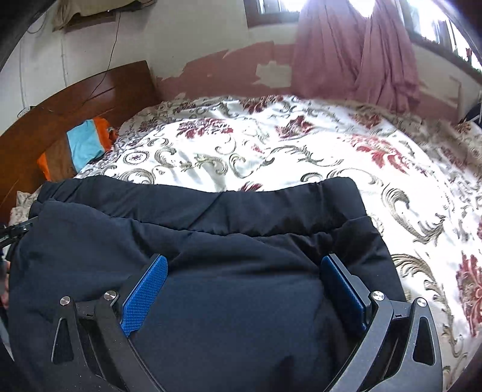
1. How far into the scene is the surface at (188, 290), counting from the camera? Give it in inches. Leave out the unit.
4.2
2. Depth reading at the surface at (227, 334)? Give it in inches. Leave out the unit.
3.1
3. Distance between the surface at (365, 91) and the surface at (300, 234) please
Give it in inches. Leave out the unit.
36.3
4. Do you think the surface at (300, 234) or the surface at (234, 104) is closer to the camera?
surface at (300, 234)
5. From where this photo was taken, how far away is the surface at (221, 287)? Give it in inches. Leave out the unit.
4.3
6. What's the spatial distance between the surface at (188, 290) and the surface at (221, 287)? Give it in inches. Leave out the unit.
0.9
